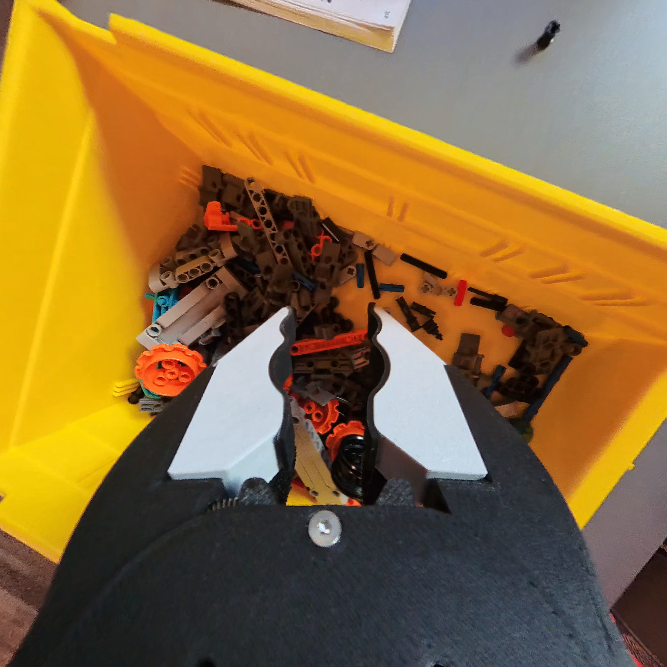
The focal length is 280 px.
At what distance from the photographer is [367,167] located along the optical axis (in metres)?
0.101

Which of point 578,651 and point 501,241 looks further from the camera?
point 501,241

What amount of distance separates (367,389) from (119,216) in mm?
174

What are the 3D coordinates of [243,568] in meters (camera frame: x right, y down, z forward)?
(-0.015, 0.038, 0.045)

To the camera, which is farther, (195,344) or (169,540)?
(195,344)

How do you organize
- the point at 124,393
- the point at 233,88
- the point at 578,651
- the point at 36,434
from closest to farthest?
1. the point at 578,651
2. the point at 233,88
3. the point at 36,434
4. the point at 124,393

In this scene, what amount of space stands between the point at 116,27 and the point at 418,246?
14.1 centimetres

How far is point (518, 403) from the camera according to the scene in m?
0.181

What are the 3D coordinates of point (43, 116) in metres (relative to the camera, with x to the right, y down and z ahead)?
(-0.111, -0.083, 0.108)

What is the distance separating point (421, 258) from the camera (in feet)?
0.560

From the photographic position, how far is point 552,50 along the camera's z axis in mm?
156

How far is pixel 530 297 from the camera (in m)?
0.149

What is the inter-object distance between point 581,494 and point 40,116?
28.4 cm

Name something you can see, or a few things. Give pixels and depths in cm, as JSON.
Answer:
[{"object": "yellow bin", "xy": [324, 144], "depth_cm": 9.8}, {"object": "orange beam", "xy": [328, 344], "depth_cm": 18.2}, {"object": "orange wheel", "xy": [168, 368], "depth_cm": 17.6}]

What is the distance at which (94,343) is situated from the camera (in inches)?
6.69

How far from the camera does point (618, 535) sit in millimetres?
183

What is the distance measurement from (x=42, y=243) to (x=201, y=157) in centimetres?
9.4

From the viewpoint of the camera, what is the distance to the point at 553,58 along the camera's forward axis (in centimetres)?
15.6
